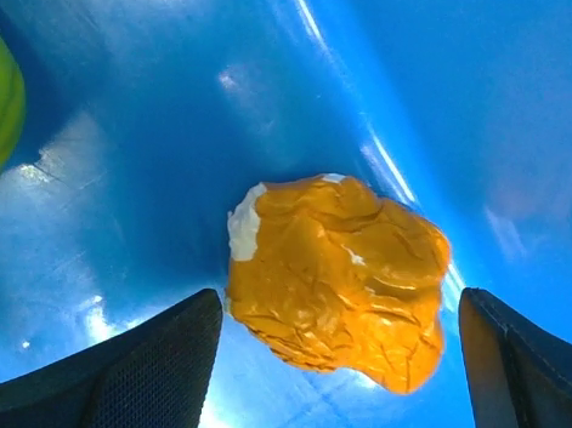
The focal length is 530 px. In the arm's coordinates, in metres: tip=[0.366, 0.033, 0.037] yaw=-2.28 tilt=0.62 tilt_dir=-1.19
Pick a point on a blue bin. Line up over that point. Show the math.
Blue bin: at (217, 45)
Spot straight below the gripper: (338, 298)
Offset right in the picture ~ -0.026 m
Offset up in the picture ~ 0.067 m
Picture right, in the arm's axes = (cos(yaw), sin(yaw)) = (cos(-2.28), sin(-2.28)) = (-0.651, -0.759)
Picture up, in the arm's axes = (-sin(yaw), cos(yaw)) = (0.759, -0.651)
Move = offset right * picture right + offset up * picture up = -0.026 * (-0.651, -0.759) + 0.067 * (0.759, -0.651) = (0.068, -0.024) m
Goal = tip + move = (0.366, 0.033) + (0.068, -0.024) = (0.434, 0.009) m
Distance to move = sqrt(0.068**2 + (-0.024)**2) = 0.072 m
Lined up to begin with (within 0.02 m)? 0.072 >= 0.02, so no
